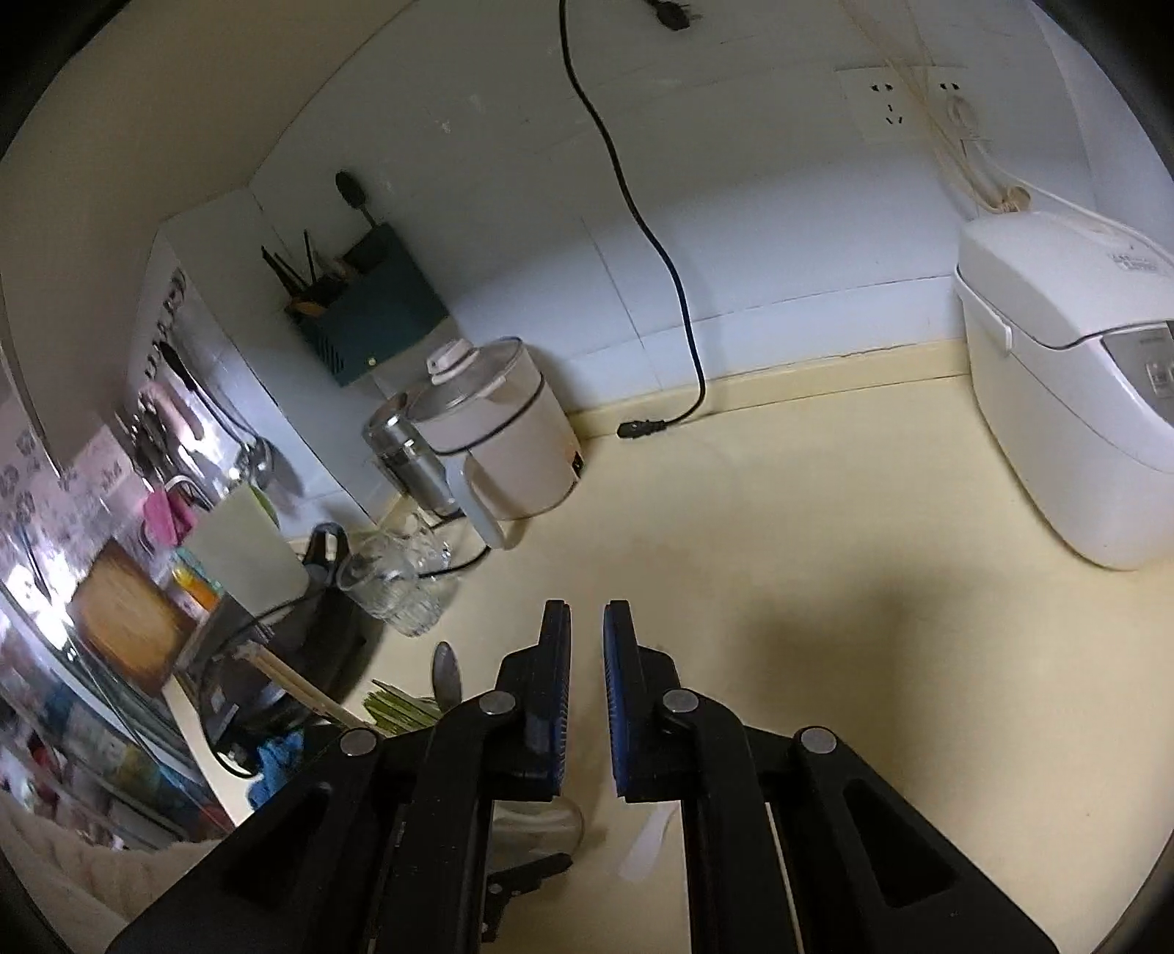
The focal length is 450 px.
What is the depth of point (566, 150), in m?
0.38
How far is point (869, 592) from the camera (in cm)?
29.2
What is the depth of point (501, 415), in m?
0.48
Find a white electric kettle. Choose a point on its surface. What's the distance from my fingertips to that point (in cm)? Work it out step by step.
Where the fingertips would meet: at (585, 627), depth ~ 12.9 cm
White electric kettle: at (499, 432), depth ~ 48.6 cm
Ahead = object depth - fingertip depth = 48.6 - 12.9 = 35.7 cm
Right of the fingertips ~ -9.1 cm
Down from the fingertips ~ -11.3 cm
Distance = sqrt(ahead**2 + right**2 + down**2) = sqrt(35.7**2 + (-9.1)**2 + (-11.3)**2) = 38.5 cm
